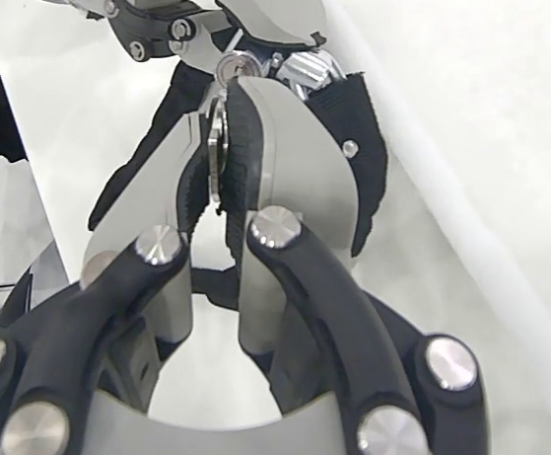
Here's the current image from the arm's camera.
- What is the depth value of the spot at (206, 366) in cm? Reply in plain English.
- From the viewpoint of this photo, the spot at (206, 366) is 31.1 cm away.
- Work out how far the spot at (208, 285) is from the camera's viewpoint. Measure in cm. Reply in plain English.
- From the look of it, the spot at (208, 285) is 29.8 cm from the camera.
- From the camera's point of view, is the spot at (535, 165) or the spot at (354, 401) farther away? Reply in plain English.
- Of the spot at (354, 401) and the spot at (535, 165), the more remote from the camera is the spot at (535, 165).
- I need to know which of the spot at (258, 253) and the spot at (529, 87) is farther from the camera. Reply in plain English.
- Checking the spot at (258, 253) against the spot at (529, 87), the farther from the camera turns out to be the spot at (529, 87).
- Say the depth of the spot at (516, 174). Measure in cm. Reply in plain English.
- The distance between the lens and the spot at (516, 174) is 18.4 cm.
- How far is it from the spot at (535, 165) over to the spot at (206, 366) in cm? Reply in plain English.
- The spot at (206, 366) lies at a distance from the spot at (535, 165) of about 22.0 cm.
